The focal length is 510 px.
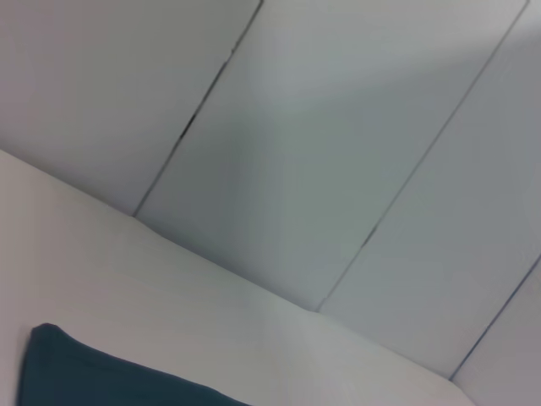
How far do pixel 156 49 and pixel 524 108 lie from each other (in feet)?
2.200

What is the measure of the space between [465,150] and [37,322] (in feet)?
2.594

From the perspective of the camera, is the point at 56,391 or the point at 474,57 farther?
the point at 474,57

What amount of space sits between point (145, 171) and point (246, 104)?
0.195 meters

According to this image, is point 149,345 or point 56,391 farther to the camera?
point 149,345

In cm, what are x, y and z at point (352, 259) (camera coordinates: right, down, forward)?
(16.5, 10.0, 97.8)

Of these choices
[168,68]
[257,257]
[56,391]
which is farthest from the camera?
[257,257]

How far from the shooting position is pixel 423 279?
40.75 inches

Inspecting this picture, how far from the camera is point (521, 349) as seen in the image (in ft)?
3.415

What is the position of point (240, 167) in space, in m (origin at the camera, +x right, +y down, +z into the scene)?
(-0.042, -0.066, 0.867)

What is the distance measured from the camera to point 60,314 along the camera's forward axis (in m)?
0.481

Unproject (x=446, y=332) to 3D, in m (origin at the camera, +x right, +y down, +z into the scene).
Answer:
(0.382, 0.266, 1.095)

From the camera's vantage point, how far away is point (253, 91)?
2.724ft

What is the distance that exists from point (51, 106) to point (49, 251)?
28.3 centimetres

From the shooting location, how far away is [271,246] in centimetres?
92.8

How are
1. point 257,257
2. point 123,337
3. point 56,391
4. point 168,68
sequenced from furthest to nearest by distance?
1. point 257,257
2. point 168,68
3. point 123,337
4. point 56,391

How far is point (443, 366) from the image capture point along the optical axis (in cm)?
112.1

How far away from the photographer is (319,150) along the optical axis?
0.890 m

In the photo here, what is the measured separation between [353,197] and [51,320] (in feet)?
1.973

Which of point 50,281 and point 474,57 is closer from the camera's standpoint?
point 50,281

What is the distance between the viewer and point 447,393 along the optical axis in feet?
3.353

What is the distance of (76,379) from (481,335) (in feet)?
3.117

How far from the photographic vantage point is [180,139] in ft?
2.720
